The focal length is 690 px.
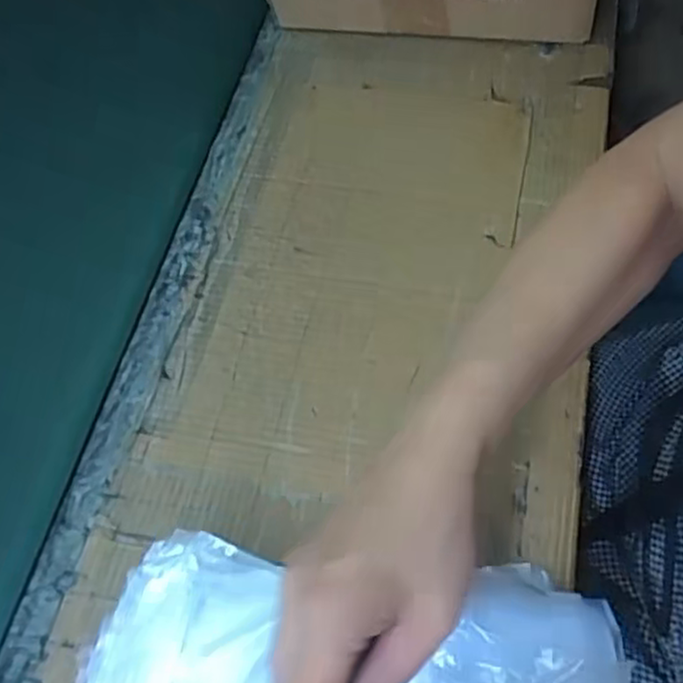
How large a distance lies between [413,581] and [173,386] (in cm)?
31.1

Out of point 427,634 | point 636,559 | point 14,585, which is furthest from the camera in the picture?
point 14,585

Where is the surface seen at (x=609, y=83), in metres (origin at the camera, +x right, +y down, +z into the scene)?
(0.244, -0.235, 0.582)

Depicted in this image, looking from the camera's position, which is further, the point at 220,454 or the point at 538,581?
the point at 220,454

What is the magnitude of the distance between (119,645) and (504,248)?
0.37m

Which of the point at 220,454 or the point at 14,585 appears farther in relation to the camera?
the point at 14,585

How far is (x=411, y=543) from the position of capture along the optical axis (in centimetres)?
29.5

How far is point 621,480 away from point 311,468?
25.0 centimetres

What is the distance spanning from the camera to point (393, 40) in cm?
65.6

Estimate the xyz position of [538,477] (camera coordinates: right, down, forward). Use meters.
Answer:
(0.136, 0.092, 0.470)

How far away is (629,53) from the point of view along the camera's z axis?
891 mm

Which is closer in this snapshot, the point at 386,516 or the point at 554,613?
the point at 386,516

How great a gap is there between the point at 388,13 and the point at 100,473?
467 millimetres

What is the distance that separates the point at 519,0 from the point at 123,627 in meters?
0.56

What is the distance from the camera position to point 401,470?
315mm

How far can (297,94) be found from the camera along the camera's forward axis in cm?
65.5

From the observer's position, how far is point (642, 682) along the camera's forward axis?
48.0cm

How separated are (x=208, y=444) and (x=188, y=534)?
0.11 meters

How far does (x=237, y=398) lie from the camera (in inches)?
21.21

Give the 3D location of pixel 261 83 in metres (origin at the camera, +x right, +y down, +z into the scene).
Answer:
(-0.076, -0.254, 0.673)

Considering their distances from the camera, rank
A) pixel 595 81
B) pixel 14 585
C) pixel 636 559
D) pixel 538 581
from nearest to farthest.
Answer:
1. pixel 538 581
2. pixel 636 559
3. pixel 595 81
4. pixel 14 585

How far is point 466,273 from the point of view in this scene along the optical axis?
548 millimetres

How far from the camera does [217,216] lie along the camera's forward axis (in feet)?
2.02
